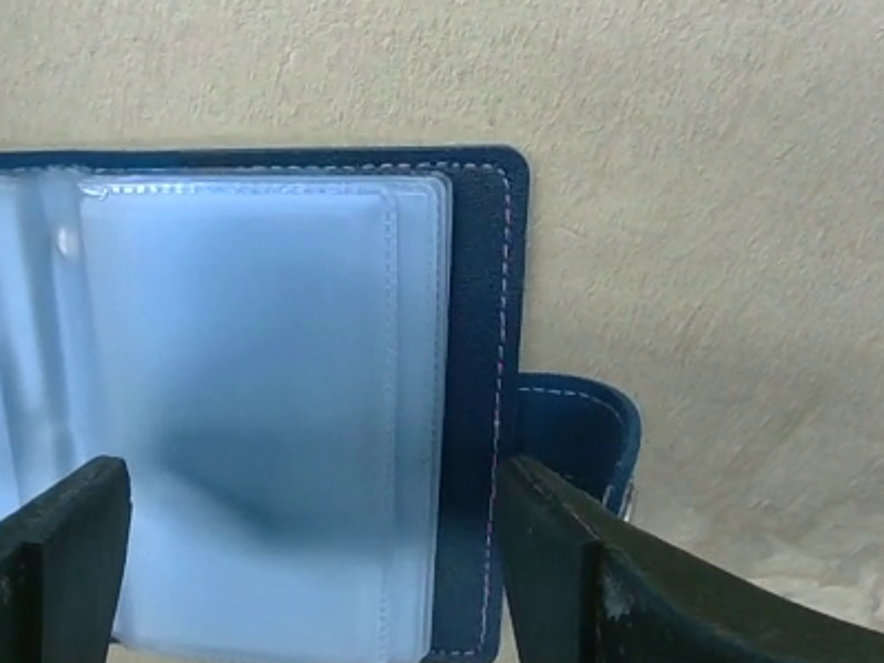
Counting only the direction the gripper points, the card holder at column 247, row 322 is ahead of the jaw tips by 2.3 cm.
To reach the card holder at column 247, row 322, the hand has to go left.
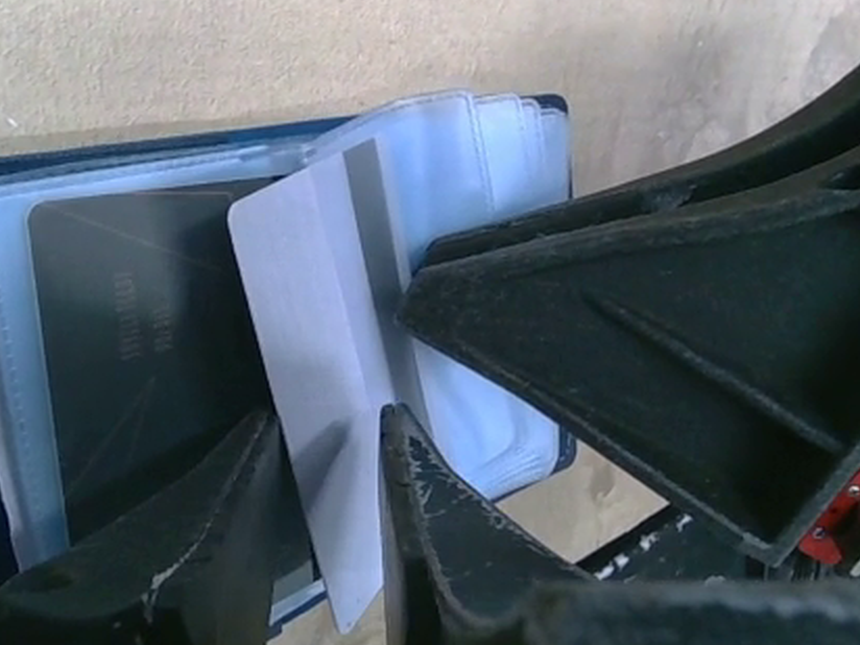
To reach the dark card, the hand has to go left.
